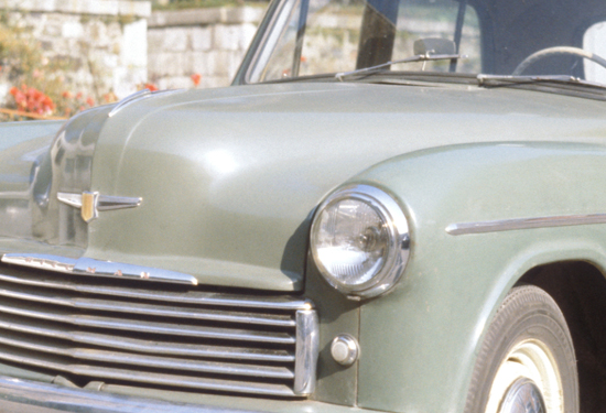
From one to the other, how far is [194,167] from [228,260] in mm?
279

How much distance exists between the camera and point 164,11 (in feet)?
64.3

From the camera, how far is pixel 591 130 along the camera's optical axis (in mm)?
3879

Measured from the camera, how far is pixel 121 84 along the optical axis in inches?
652

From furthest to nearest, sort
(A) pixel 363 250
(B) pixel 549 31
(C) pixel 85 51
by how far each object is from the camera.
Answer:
(C) pixel 85 51, (B) pixel 549 31, (A) pixel 363 250

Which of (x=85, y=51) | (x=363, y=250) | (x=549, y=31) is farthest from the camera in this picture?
(x=85, y=51)

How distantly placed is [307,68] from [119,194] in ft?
4.99

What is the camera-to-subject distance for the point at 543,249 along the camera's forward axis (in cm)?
326

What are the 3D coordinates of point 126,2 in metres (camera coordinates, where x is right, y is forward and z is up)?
(-2.24, 16.63, 2.59)

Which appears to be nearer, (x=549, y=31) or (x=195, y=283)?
(x=195, y=283)

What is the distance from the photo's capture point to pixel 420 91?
4.06m

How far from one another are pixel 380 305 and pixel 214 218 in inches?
20.2

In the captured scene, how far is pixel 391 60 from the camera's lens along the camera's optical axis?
177 inches

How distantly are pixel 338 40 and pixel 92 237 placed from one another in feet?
5.76

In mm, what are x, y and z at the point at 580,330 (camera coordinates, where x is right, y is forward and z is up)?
(817, 3783, -368)

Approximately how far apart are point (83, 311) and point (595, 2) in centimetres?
203

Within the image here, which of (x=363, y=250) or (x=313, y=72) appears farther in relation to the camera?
(x=313, y=72)

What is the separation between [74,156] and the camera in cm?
351

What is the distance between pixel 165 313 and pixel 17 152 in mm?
974

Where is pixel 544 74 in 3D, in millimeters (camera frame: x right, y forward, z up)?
(786, 4176, 430)

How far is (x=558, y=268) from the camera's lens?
3.63 m

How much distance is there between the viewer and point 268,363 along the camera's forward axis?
309cm

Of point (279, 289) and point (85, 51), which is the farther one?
point (85, 51)
